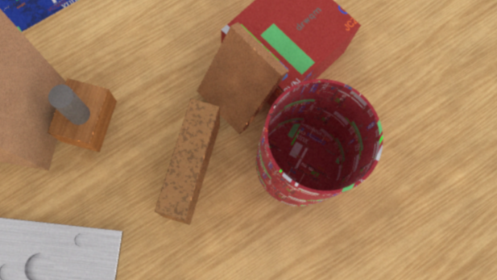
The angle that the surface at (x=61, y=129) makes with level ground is 0 deg.
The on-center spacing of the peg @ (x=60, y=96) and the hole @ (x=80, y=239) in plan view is 13 cm.
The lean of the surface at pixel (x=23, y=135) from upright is 0 deg.
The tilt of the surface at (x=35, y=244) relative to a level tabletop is 0 deg.
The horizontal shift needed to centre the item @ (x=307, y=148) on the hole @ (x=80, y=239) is 25 cm.
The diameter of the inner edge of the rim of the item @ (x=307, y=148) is 9 cm.
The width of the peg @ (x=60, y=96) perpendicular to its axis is 2 cm.
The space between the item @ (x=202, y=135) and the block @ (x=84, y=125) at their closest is 9 cm.
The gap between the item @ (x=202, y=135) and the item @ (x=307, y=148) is 5 cm.
